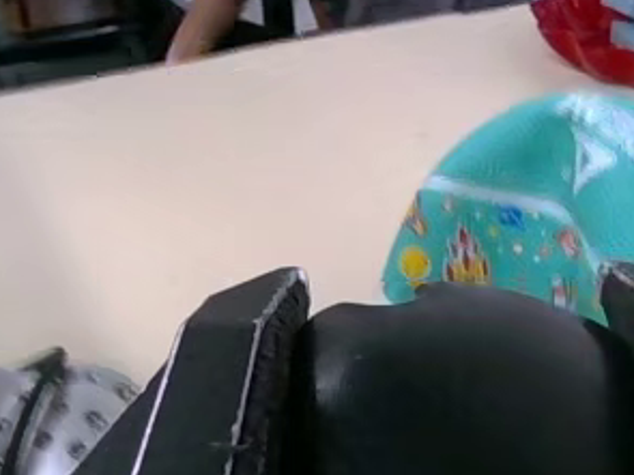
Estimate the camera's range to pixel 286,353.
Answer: That's 0.083 meters.
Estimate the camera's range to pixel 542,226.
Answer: That's 0.318 meters.
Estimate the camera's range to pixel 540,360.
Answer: That's 0.076 meters.
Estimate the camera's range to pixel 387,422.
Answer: That's 0.072 meters.
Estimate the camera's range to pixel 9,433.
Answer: That's 0.288 meters.
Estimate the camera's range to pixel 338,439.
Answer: That's 0.072 meters.
